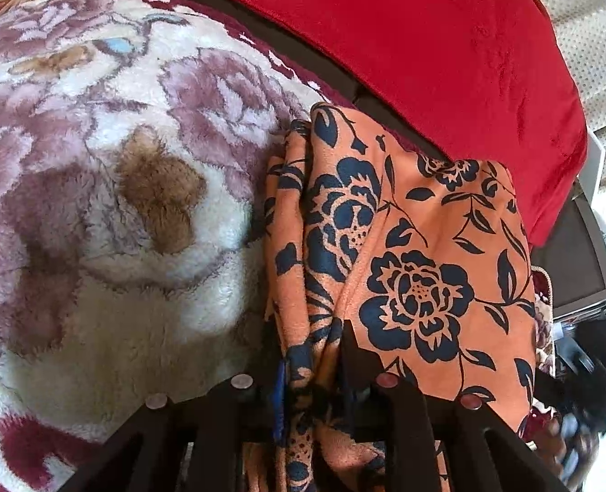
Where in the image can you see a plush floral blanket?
(107, 218)

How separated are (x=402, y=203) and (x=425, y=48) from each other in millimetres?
319

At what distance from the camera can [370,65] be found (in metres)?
0.328

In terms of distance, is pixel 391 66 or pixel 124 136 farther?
pixel 391 66

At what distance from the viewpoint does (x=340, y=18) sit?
282 mm

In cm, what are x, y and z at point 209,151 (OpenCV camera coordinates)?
(-5.0, -5.0, 13.8)

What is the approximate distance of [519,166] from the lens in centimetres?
46.2

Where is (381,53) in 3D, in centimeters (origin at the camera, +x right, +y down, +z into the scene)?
(11.0, -27.6, 31.9)

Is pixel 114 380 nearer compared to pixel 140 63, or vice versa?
pixel 114 380

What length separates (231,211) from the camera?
140 mm

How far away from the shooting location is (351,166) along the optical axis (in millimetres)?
155

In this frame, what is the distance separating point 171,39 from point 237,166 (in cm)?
11.9

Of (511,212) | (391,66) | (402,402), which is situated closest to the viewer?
(402,402)

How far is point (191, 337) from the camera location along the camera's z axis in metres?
0.106

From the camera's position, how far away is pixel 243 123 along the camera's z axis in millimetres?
165

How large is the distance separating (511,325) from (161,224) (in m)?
0.228

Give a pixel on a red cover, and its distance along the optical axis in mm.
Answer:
(401, 36), 305 mm

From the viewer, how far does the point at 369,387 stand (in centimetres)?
7.6

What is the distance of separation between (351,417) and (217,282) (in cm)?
8.3
